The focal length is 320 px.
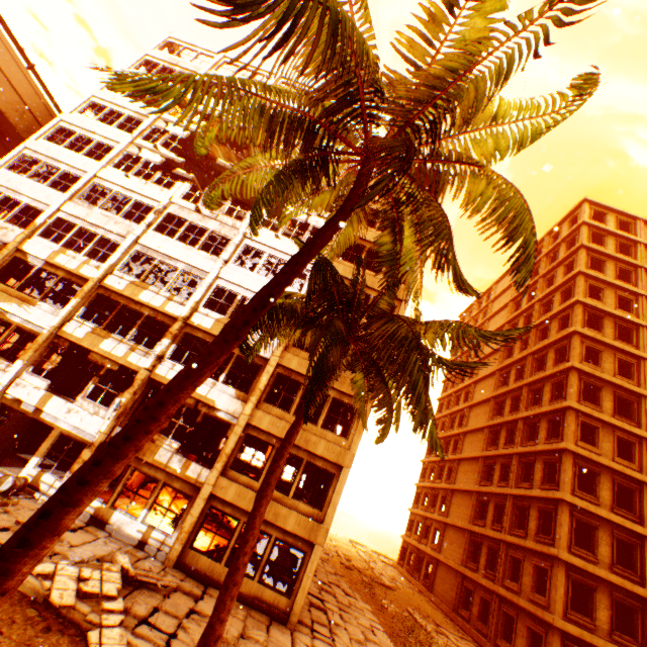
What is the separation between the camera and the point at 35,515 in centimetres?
334

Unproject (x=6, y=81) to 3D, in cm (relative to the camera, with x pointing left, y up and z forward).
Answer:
(1967, 1503, 2008)

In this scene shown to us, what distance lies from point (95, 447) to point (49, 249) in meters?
11.0

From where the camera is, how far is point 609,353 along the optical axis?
24.2 m

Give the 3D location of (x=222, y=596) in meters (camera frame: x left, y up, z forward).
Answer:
(1.36, -3.69, 4.36)

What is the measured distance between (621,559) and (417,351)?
26.9m

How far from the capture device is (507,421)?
27953 millimetres

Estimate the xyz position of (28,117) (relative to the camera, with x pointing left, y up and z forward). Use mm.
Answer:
(19998, 13961, 21953)

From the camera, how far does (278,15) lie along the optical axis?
10.7 feet

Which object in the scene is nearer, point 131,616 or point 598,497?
point 131,616

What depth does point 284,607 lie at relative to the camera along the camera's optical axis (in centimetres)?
1184

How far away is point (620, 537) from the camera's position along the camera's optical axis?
1892 cm

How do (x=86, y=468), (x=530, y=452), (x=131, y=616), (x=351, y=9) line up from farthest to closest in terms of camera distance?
(x=530, y=452) > (x=131, y=616) > (x=351, y=9) > (x=86, y=468)

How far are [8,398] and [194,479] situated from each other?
350 inches

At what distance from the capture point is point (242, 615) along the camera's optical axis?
35.2ft

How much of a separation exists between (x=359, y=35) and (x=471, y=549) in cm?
3316

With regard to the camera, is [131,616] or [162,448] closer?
[131,616]

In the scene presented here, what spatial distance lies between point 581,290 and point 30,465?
36.4 meters

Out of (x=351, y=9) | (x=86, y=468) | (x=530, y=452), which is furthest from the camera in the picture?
(x=530, y=452)

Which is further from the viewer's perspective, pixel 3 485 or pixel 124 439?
pixel 3 485

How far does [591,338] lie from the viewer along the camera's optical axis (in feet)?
79.7

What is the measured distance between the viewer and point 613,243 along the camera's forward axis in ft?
95.2

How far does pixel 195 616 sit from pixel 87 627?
135 inches
